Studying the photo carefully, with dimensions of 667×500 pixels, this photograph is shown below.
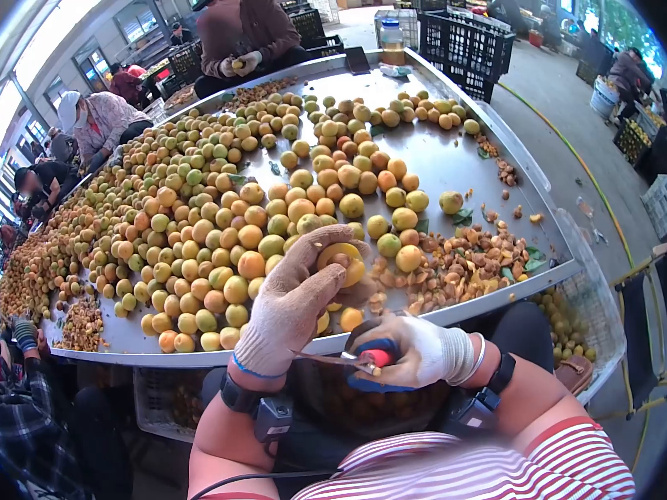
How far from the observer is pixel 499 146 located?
490 millimetres

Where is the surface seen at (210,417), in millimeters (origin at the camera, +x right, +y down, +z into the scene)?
(-146, 201, 231)

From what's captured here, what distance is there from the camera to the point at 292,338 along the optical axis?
0.21 m

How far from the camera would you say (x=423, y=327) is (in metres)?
0.23

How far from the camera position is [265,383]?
0.23 meters

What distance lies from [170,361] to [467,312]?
0.51 meters

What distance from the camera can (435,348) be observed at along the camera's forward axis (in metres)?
0.22

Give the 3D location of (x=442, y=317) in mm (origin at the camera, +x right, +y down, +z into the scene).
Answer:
(153, 95, 328)

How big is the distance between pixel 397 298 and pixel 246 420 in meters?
0.31

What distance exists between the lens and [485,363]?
0.22 m

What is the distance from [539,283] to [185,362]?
628mm

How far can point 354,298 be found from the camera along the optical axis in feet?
0.86

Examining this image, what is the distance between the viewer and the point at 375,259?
0.45 metres

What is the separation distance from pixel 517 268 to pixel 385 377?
326 mm

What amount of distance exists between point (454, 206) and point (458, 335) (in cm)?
27.7

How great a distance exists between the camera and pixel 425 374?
0.21 meters

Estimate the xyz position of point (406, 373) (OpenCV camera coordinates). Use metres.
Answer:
(0.067, 0.112, 0.207)
